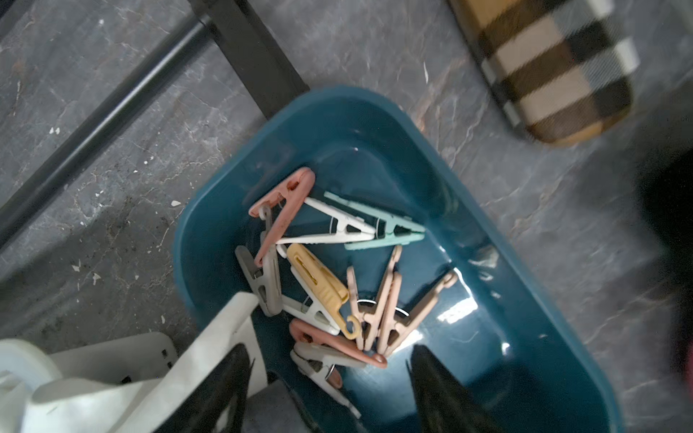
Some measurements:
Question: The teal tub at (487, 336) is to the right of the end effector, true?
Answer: Yes.

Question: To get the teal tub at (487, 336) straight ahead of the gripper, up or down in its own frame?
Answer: down

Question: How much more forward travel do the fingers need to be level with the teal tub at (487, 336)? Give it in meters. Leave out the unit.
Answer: 0.062

